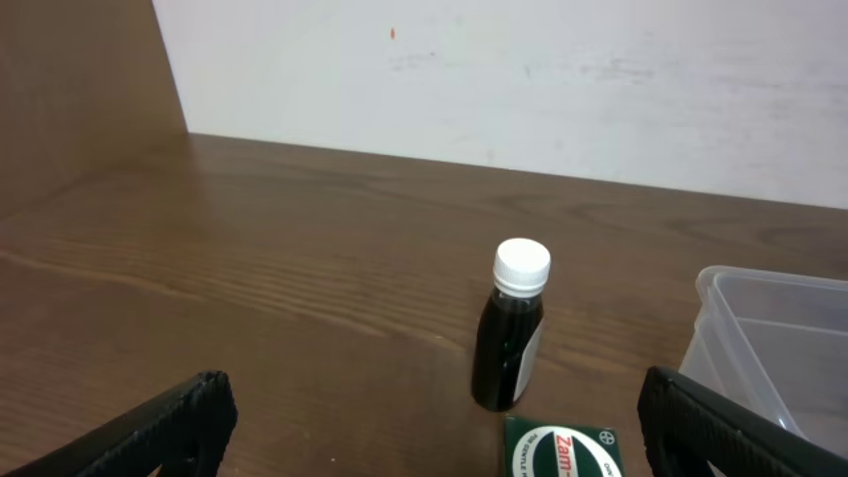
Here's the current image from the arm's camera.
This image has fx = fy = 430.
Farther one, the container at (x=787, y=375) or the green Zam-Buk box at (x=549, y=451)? the container
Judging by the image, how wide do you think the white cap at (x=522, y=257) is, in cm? 3 cm
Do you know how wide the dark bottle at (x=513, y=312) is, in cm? 3 cm
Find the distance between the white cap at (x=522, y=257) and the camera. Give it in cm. 23 cm
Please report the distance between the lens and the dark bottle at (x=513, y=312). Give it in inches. 9 in
